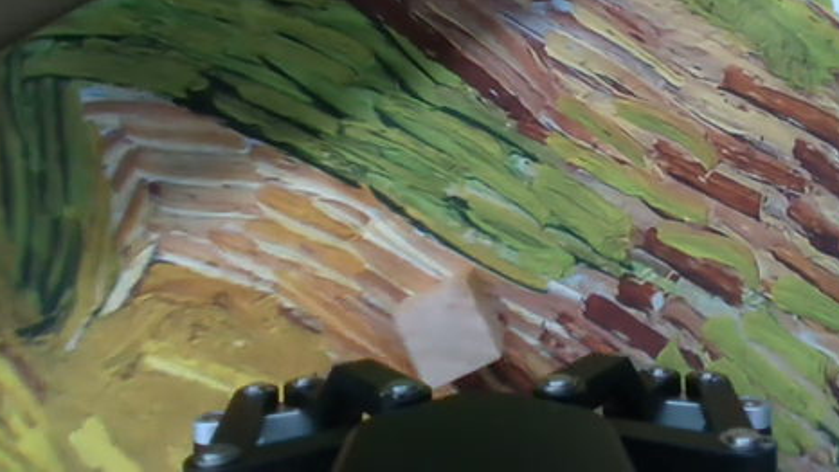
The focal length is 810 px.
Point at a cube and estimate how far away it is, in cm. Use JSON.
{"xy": [447, 325], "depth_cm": 29.4}
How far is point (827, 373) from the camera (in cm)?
32.0
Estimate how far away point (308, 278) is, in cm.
32.4
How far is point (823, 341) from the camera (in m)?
0.32
